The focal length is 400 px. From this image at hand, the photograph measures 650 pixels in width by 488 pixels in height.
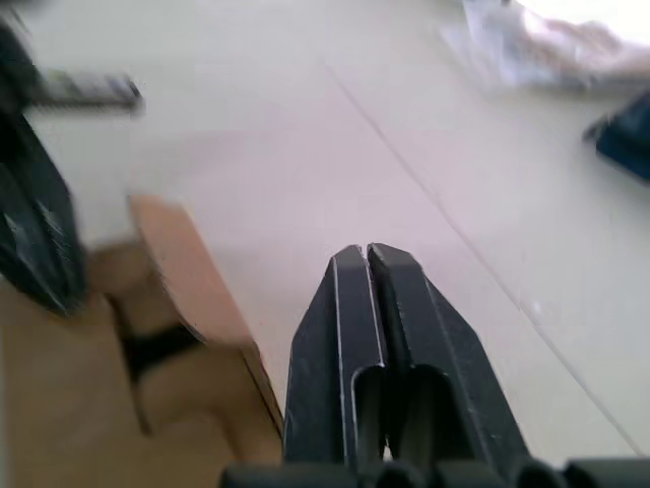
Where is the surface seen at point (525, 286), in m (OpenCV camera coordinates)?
(0.126, 0.027, 0.249)

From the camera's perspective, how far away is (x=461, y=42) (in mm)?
440

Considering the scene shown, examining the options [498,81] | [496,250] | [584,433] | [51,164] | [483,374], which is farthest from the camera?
[498,81]

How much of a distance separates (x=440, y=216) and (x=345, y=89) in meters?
0.165

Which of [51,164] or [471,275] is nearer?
[51,164]

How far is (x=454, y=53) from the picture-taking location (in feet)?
1.404

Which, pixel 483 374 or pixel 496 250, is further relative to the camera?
pixel 496 250

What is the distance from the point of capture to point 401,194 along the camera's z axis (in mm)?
291

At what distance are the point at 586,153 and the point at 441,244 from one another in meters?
0.195

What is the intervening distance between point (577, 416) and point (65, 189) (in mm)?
254

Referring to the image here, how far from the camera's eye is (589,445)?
0.192m

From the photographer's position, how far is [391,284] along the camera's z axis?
0.071m

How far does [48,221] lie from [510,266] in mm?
249

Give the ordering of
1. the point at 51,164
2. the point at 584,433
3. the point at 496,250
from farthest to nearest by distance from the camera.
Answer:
the point at 496,250 → the point at 584,433 → the point at 51,164

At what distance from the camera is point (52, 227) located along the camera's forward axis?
13.3 cm

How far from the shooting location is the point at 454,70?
40.9 cm

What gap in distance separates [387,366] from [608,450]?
0.201 meters

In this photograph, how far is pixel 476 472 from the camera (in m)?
0.053

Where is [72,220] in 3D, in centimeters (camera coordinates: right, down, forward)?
(-8.8, -0.8, 13.8)

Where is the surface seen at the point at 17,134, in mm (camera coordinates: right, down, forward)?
(-109, -39, 140)

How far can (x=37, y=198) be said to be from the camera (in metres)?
0.134

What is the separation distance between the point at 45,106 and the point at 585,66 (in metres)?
0.457
